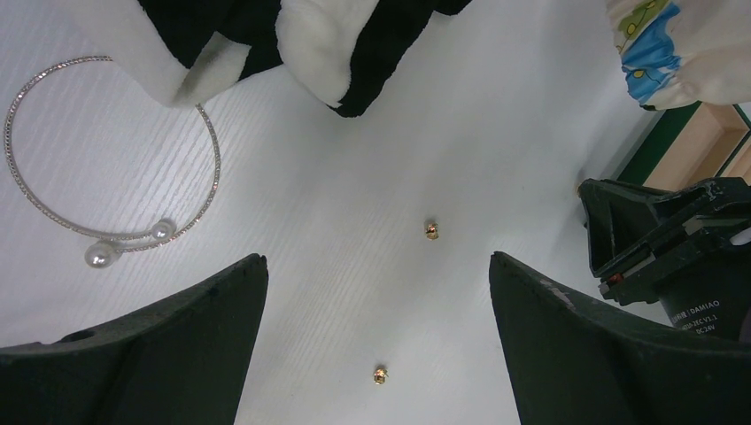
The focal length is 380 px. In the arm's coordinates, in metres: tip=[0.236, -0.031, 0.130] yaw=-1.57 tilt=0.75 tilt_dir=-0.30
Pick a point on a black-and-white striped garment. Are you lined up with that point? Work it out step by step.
Black-and-white striped garment: pixel (189, 46)
Spot straight below the gripper: (331, 210)
Gap right in the picture ≈ -0.073 m
Gap up in the picture ≈ 0.093 m
Picture right, in the arm's axes = (cos(yaw), sin(yaw)) = (cos(-1.57), sin(-1.57)) = (0.001, -1.000)
Picture up, in the arm's axes = (-sin(yaw), cos(yaw)) = (1.000, 0.001)
Move = gap right × picture right + gap up × picture up = -0.073 × (0.001, -1.000) + 0.093 × (1.000, 0.001) = (0.093, 0.073) m
Target = tip + move = (0.236, -0.031) + (0.093, 0.073) = (0.329, 0.042) m
Distance to move = √(0.093² + 0.073²) = 0.118 m
Lined up (within 0.02 m)? 0.118 ≥ 0.02, so no
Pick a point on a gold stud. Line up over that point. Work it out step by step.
Gold stud: pixel (379, 375)
Spot straight below the gripper: (331, 210)
Gap right in the picture ≈ 0.033 m
Gap up in the picture ≈ -0.134 m
Picture right, in the arm's axes = (cos(yaw), sin(yaw)) = (cos(-1.57), sin(-1.57)) = (0.001, -1.000)
Picture up, in the arm's axes = (-sin(yaw), cos(yaw)) = (1.000, 0.001)
Move = gap right × picture right + gap up × picture up = 0.033 × (0.001, -1.000) + (-0.134) × (1.000, 0.001) = (-0.134, -0.033) m
Target = tip + move = (0.236, -0.031) + (-0.134, -0.033) = (0.102, -0.064) m
Distance to move = √((-0.134)² + (-0.033)²) = 0.138 m
Already lined up (within 0.02 m)? 0.138 ≥ 0.02, so no
